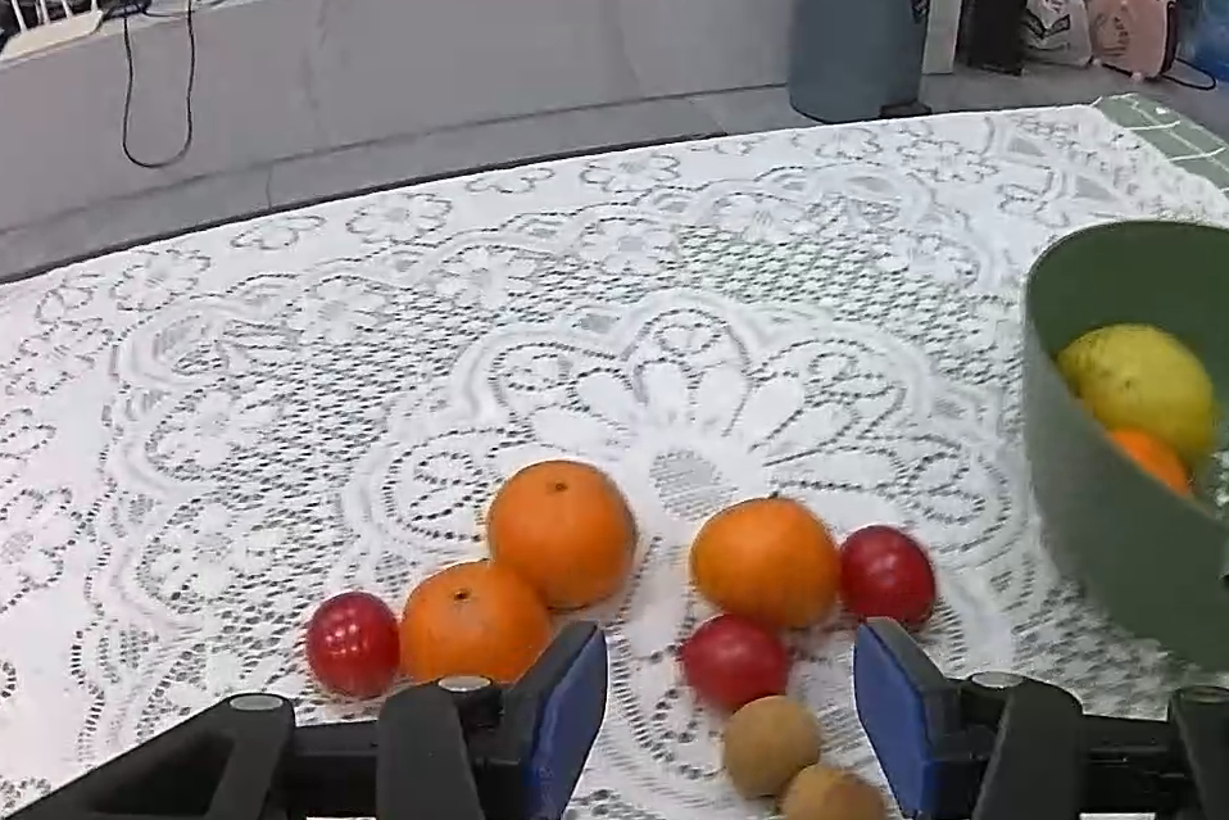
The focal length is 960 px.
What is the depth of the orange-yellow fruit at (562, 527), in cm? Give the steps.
Actual size: about 4.7 cm
Edge pixels: (507, 482), (624, 579)
Size in pixels = sqrt((624 - 507)^2 + (579 - 482)^2) = 152 px
Depth = focal length * actual size / size in pixels = 960 * 4.7 / 152 = 29.7 cm
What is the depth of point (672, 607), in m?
0.304
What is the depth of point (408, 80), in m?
1.568
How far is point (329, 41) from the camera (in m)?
1.465
